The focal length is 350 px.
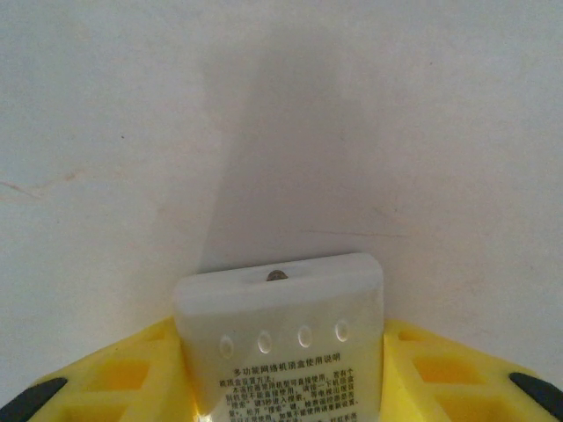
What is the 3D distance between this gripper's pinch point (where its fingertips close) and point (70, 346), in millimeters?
60

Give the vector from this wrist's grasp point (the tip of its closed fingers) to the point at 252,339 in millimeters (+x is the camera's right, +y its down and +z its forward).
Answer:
(-8, -6, -16)

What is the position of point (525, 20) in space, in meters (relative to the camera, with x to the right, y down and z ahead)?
(0.051, -0.040, 0.072)

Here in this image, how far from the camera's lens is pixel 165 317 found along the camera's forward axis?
9.2 cm

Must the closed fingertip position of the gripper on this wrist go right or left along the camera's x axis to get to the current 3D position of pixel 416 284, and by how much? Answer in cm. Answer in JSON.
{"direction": "right", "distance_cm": 3.4}

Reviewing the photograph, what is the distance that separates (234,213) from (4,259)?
2.31 inches

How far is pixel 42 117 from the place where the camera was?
7.5cm

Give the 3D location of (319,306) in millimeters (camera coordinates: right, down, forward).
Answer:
(8, 21, 77)

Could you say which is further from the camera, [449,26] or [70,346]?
[70,346]

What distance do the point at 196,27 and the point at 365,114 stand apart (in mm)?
40

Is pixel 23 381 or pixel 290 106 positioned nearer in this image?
pixel 290 106

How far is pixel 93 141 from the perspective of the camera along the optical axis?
7.7 centimetres

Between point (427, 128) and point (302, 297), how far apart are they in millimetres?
48

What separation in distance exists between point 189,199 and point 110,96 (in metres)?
0.028

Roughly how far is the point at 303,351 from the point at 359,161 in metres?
0.046

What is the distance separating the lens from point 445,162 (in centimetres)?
8.1

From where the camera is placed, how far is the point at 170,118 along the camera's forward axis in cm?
7.6

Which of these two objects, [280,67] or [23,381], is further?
[23,381]

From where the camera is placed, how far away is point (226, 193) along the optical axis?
0.268 ft

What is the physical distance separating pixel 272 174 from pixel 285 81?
21 millimetres

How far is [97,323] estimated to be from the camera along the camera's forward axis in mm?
92

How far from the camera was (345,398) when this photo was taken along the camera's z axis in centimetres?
8.2

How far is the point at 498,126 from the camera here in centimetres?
7.9

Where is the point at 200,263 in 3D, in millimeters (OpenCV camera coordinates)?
(-21, 13, 87)
